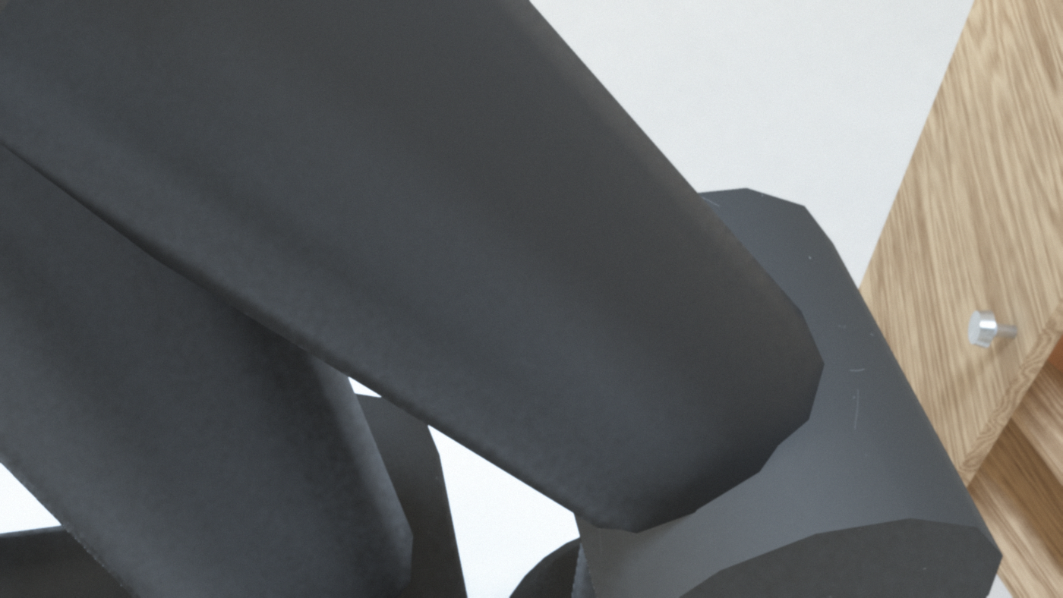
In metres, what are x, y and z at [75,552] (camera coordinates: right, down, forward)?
(-0.092, 0.051, 0.230)

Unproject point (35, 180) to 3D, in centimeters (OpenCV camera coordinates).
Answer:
(-4.8, -1.1, 11.0)

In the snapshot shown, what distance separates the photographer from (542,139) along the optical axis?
0.13 metres

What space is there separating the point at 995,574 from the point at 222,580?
0.416 feet

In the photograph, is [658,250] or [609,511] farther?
[609,511]

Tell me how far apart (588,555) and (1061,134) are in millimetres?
682

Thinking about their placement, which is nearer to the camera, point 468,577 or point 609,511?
point 609,511

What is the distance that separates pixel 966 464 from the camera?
87.5 cm

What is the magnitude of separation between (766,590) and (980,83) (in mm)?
859

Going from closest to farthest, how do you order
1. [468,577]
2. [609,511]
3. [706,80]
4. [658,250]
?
[658,250]
[609,511]
[468,577]
[706,80]

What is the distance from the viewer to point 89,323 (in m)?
0.13

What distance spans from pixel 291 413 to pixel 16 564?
0.10 meters

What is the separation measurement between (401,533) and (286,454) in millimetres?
66

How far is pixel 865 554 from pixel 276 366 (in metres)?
0.09

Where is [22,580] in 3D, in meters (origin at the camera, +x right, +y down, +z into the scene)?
(-0.099, 0.055, 0.223)

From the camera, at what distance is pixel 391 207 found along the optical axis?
0.12m

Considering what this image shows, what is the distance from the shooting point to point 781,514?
16.9cm

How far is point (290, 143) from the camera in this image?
10.7 cm

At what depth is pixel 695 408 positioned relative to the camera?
0.16 meters

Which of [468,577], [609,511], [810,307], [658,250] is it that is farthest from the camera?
[468,577]

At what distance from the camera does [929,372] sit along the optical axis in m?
0.98

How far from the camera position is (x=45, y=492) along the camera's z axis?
157 millimetres

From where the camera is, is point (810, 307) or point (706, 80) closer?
point (810, 307)
